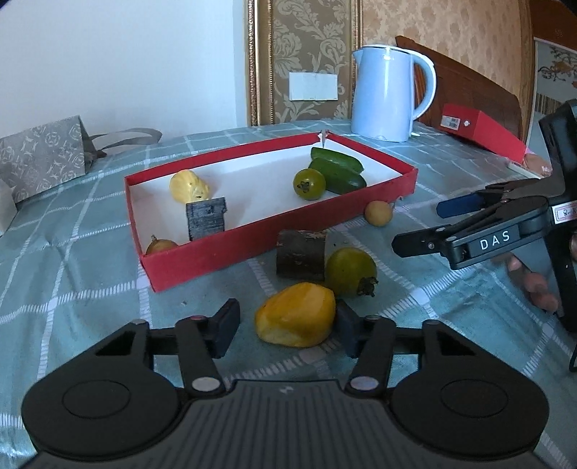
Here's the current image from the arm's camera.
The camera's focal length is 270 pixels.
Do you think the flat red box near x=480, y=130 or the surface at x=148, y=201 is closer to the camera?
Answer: the surface at x=148, y=201
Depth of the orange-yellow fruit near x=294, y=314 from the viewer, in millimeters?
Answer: 137 millimeters
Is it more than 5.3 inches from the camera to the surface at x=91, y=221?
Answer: yep
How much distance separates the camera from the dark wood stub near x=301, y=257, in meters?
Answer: 0.179 meters
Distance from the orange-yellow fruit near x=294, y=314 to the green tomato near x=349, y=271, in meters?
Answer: 0.050 meters
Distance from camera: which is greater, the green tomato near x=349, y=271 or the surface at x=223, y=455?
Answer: the green tomato near x=349, y=271
